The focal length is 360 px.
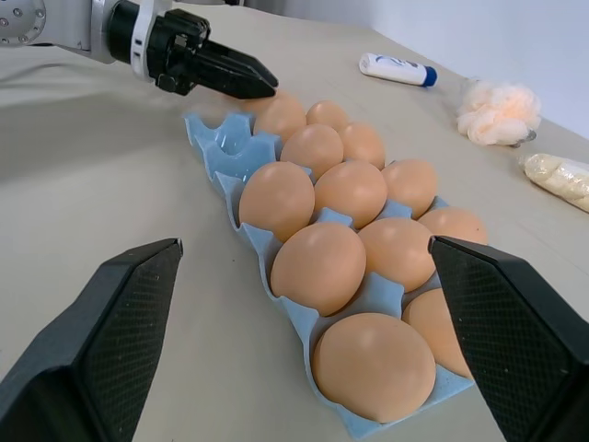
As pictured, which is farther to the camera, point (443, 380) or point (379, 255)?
point (379, 255)

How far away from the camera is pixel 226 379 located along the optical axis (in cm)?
15.3

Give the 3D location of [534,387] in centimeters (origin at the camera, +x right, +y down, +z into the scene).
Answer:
(4.2, 3.0, 6.3)

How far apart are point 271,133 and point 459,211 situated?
142 millimetres

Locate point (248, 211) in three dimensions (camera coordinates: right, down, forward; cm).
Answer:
(-2.3, -0.3, 19.9)

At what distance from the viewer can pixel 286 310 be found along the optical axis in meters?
0.16

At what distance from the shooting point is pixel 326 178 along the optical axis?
0.740ft

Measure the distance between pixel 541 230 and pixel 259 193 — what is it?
0.869ft

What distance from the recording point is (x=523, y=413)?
0.215 feet

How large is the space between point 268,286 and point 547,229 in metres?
0.28

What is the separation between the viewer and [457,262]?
3.52 inches

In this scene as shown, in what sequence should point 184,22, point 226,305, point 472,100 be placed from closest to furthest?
point 226,305 < point 184,22 < point 472,100

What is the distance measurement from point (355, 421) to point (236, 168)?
6.66 inches

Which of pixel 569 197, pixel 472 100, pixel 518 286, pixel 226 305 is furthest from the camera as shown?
pixel 472 100

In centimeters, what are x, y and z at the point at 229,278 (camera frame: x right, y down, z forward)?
(-3.3, 3.3, 19.8)

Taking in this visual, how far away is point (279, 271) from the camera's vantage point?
0.565 feet

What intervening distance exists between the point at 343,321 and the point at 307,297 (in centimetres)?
2.0

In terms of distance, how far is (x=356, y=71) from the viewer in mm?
577

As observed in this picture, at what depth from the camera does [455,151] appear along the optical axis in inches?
16.19

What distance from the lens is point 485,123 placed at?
44.6cm

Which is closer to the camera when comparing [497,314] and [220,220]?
[497,314]

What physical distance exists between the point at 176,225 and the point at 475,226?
0.18 meters

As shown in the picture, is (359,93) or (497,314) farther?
(359,93)
